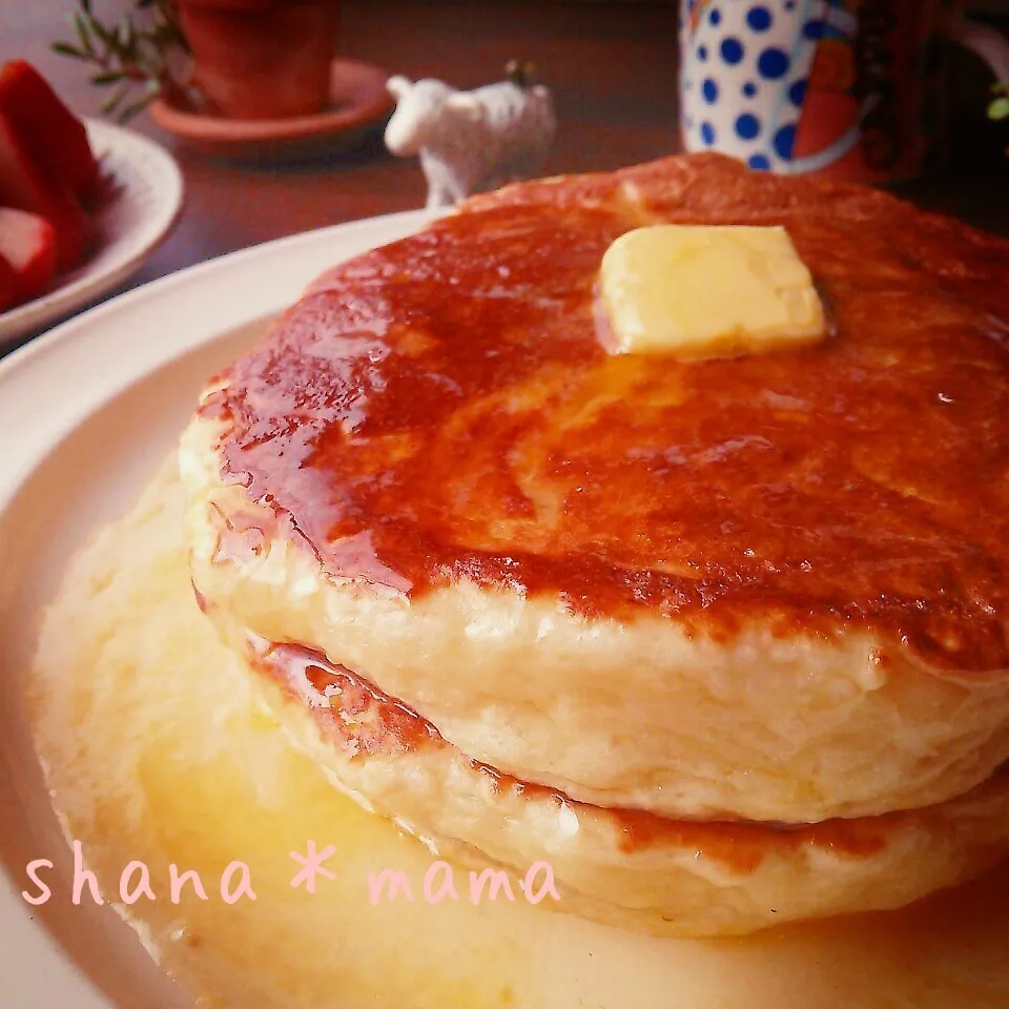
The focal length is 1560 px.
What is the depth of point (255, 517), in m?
0.254
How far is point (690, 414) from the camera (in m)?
0.255
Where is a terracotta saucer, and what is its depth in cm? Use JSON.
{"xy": [287, 134], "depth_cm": 47.8}
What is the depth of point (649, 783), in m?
0.238
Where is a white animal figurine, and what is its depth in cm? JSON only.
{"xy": [472, 132], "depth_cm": 40.5}
